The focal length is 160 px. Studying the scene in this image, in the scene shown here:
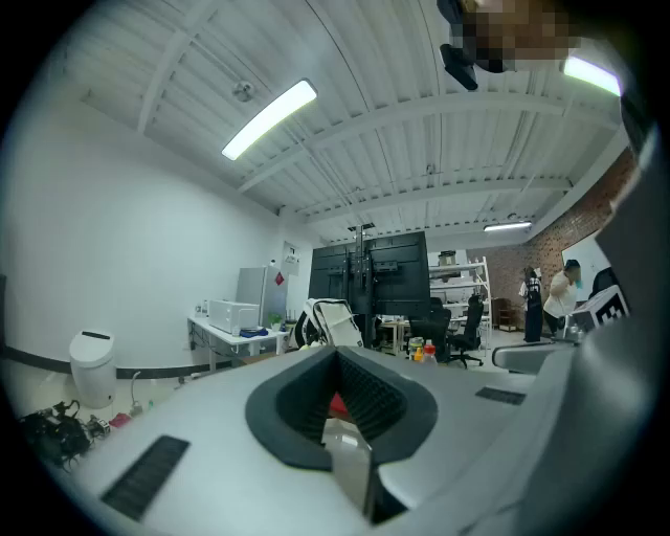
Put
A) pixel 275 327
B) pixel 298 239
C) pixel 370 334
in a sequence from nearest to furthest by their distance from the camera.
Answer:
1. pixel 370 334
2. pixel 275 327
3. pixel 298 239

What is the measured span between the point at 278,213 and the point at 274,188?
0.603 meters

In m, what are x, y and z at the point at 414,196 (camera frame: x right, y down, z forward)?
(1.463, -1.312, 2.648)

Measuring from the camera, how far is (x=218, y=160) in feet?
6.125

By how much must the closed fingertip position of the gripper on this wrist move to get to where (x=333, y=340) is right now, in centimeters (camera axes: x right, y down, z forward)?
(-2.0, 29.5, 58.5)

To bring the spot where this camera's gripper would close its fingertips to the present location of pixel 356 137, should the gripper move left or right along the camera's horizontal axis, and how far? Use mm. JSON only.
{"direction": "right", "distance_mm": 259}

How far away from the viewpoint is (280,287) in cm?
231.3

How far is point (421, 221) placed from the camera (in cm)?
372.4

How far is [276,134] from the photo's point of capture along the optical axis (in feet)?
5.383

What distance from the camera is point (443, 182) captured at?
7.657 feet

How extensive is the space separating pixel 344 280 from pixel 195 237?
82.65 inches

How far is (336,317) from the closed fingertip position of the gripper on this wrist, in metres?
0.751

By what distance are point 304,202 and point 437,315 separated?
3171mm

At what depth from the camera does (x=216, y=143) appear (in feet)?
5.195

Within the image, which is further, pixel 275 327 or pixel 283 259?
pixel 283 259

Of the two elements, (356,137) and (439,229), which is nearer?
(356,137)

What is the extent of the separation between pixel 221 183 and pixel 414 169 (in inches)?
123.07

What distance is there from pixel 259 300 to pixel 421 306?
75.79 inches

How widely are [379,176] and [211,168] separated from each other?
276.2 cm

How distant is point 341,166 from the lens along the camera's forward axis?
2.244 m

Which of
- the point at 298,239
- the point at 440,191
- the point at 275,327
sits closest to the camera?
the point at 275,327

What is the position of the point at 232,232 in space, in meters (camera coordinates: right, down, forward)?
(-1.657, -0.535, 2.255)

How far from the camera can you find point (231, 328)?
1201mm

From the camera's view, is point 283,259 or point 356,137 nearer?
point 356,137

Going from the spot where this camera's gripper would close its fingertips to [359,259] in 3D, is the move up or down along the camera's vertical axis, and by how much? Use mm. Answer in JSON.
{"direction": "up", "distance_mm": 120}

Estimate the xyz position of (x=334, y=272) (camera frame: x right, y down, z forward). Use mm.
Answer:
(-15, 68, 1612)

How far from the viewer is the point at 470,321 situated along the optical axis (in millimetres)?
2089
